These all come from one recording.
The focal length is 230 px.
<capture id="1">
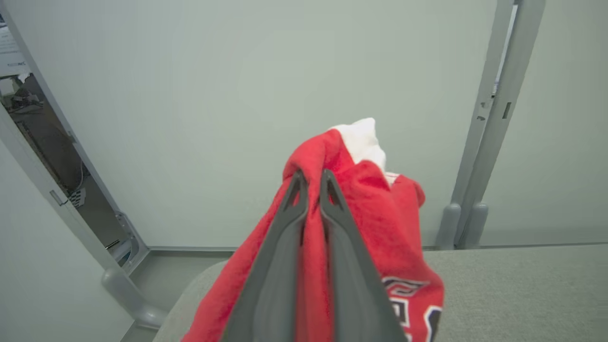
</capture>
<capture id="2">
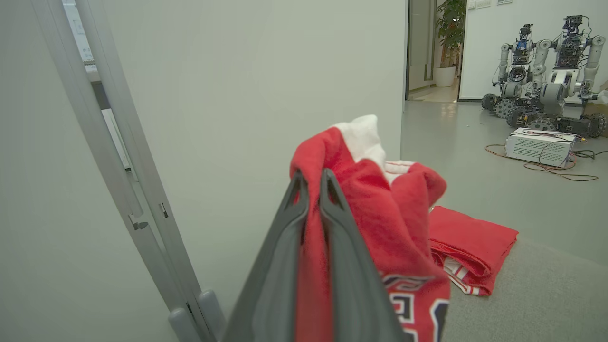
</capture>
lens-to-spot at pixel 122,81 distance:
15 inches
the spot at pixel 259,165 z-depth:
23 inches
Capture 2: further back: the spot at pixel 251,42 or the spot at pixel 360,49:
the spot at pixel 360,49
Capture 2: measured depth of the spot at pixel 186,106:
18 inches
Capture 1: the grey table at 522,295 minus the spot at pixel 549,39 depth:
-5 inches
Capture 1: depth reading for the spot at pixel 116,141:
25 inches
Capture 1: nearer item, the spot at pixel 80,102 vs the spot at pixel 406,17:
the spot at pixel 406,17
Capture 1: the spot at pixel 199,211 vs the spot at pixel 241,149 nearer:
the spot at pixel 241,149
